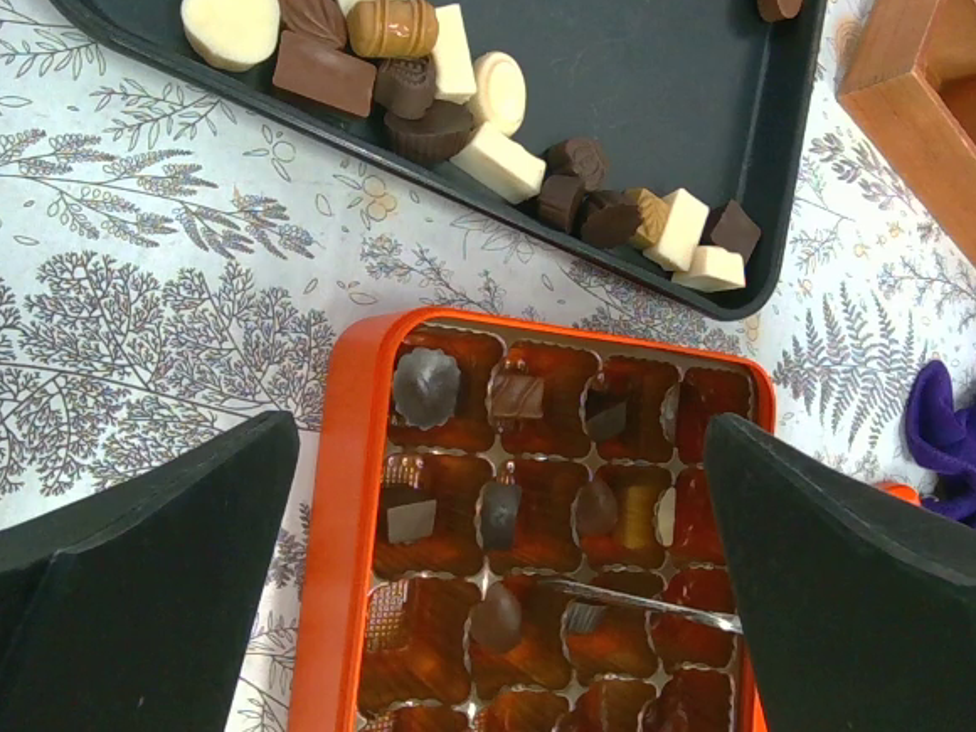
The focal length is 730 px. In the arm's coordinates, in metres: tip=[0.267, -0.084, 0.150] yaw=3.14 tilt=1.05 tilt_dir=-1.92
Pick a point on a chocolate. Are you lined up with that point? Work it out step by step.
Chocolate: pixel (322, 74)
Where the gripper would land if it went straight down: (344, 414)
Offset right in the image ~ -0.004 m
Offset up in the image ~ 0.122 m
Image right, in the arm's axes = (cos(yaw), sin(yaw)) = (cos(3.14), sin(3.14)) = (-1.000, 0.002)
Image up, in the arm's axes = (-sin(yaw), cos(yaw)) = (-0.002, -1.000)
Move = offset right * image right + offset up * image up = -0.004 * (-1.000, 0.002) + 0.122 * (-0.002, -1.000) = (0.004, -0.122) m
New position = tip + move = (0.267, -0.084) + (0.004, -0.122) = (0.271, -0.206) m
Distance to move = sqrt(0.004**2 + (-0.122)**2) = 0.122 m
Lined up (within 0.02 m)? 0.122 >= 0.02, so no
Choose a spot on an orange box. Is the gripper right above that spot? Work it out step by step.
Orange box: pixel (362, 360)
Where the gripper would land if it went straight down: (344, 414)
Offset right in the image ~ 0.007 m
Offset up in the image ~ 0.017 m
Image right, in the arm's axes = (cos(yaw), sin(yaw)) = (cos(3.14), sin(3.14)) = (-1.000, 0.002)
Image up, in the arm's axes = (-sin(yaw), cos(yaw)) = (-0.002, -1.000)
Move = offset right * image right + offset up * image up = 0.007 * (-1.000, 0.002) + 0.017 * (-0.002, -1.000) = (-0.007, -0.017) m
New position = tip + move = (0.267, -0.084) + (-0.007, -0.017) = (0.260, -0.101) m
Distance to move = sqrt((-0.007)**2 + (-0.017)**2) = 0.018 m
Lined up (within 0.02 m)? 0.018 < 0.02, so yes
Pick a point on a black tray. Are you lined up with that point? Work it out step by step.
Black tray: pixel (663, 74)
Where the gripper would land if it went straight down: (344, 414)
Offset right in the image ~ 0.176 m
Offset up in the image ~ 0.169 m
Image right, in the arm's axes = (cos(yaw), sin(yaw)) = (cos(3.14), sin(3.14)) = (-1.000, 0.002)
Image up, in the arm's axes = (-sin(yaw), cos(yaw)) = (-0.002, -1.000)
Move = offset right * image right + offset up * image up = 0.176 * (-1.000, 0.002) + 0.169 * (-0.002, -1.000) = (-0.176, -0.169) m
New position = tip + move = (0.267, -0.084) + (-0.176, -0.169) = (0.091, -0.253) m
Distance to move = sqrt((-0.176)**2 + (-0.169)**2) = 0.244 m
Lined up (within 0.02 m)? 0.244 >= 0.02, so no
